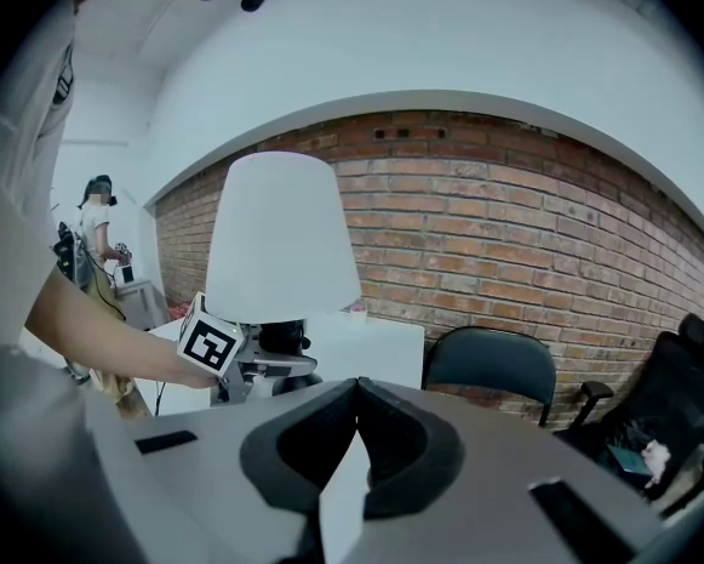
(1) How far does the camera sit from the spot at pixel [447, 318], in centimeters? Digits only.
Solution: 55.4
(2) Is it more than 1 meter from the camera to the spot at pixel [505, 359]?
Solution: no
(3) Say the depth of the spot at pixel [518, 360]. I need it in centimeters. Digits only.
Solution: 40.8
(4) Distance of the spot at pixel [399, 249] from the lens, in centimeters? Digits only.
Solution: 57.1
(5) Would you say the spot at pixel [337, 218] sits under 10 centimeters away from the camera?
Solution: no
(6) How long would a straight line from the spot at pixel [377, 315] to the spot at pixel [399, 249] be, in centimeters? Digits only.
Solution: 24.7
